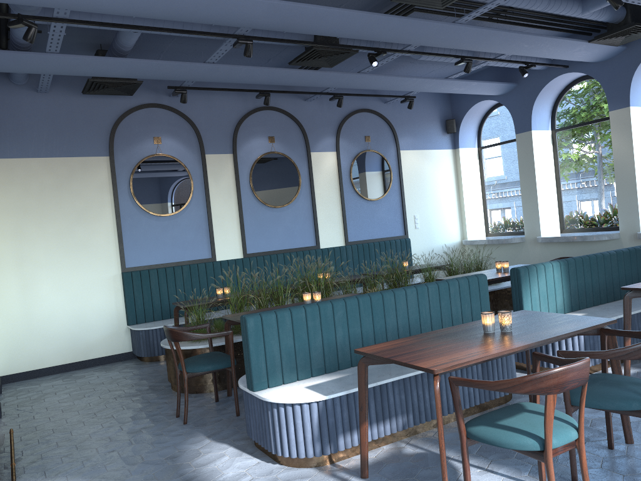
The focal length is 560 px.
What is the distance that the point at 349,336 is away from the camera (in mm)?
3998

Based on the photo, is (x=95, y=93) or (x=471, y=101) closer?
(x=95, y=93)

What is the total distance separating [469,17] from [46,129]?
518 cm

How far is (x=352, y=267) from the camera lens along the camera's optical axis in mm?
8998

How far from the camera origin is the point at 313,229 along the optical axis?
8.75m

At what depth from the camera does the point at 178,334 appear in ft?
14.6

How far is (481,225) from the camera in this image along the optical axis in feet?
34.2

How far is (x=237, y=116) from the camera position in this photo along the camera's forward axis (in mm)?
8178

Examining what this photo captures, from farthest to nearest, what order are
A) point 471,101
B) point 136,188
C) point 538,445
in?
1. point 471,101
2. point 136,188
3. point 538,445

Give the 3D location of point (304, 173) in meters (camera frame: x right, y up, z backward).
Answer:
(-0.25, 1.04, -8.70)

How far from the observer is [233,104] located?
8.15 meters

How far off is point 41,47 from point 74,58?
3.97 ft

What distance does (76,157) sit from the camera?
23.2ft

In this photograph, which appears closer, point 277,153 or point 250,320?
point 250,320

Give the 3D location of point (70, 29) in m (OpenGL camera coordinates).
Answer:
(-2.73, 2.30, -6.05)

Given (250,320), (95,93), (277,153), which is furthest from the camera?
(277,153)

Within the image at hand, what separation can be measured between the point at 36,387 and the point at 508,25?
24.2 ft

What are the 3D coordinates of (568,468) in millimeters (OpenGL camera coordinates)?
(1390, -1274, -3108)

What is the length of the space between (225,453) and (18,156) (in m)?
4.88

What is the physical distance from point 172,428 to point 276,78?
4391mm

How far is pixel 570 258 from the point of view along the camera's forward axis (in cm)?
528

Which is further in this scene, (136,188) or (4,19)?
(136,188)

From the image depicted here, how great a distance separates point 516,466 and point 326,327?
146cm
